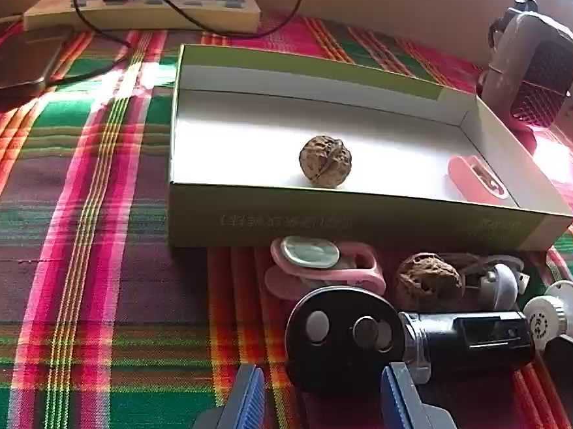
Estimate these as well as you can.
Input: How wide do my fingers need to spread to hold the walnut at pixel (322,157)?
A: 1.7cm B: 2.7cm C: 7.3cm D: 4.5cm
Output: B
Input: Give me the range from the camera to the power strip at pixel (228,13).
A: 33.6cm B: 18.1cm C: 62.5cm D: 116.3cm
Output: A
